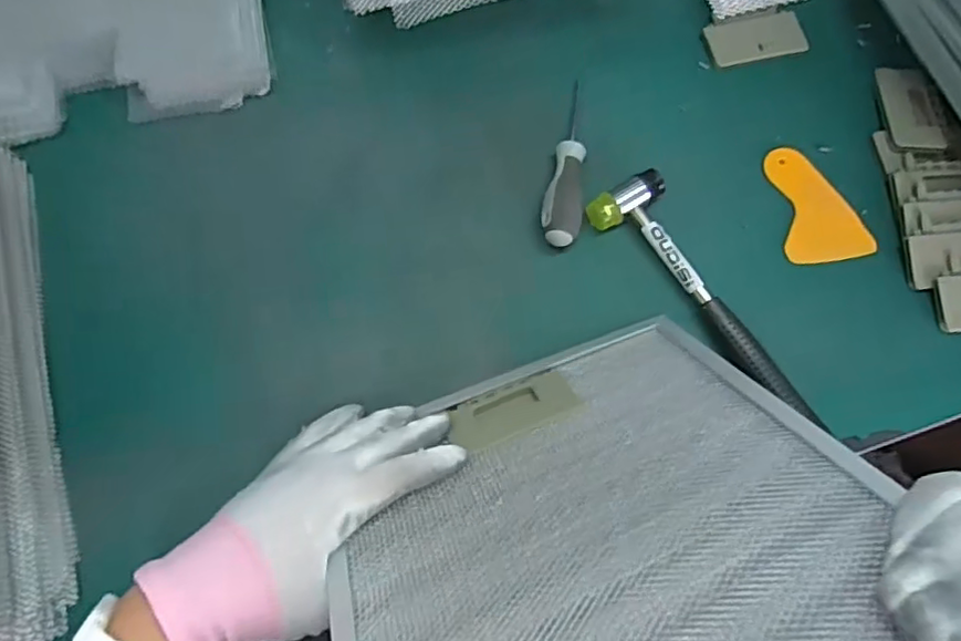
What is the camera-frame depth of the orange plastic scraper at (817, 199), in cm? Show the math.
Edge pixels: (792, 147), (822, 264)
True size across the view: about 9.6 cm
Size in the image = sqrt((822 - 792)^2 + (264 - 147)^2) = 121 px
Focal length: about 670 px
Depth = focal length * true size / size in the image = 670 * 9.6 / 121 = 53.2 cm
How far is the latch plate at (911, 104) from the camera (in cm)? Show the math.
Edge pixels: (903, 69), (923, 151)
True size across the view: about 7.0 cm
Size in the image = sqrt((923 - 903)^2 + (151 - 69)^2) = 84 px
Depth = focal length * true size / size in the image = 670 * 7.0 / 84 = 55.8 cm
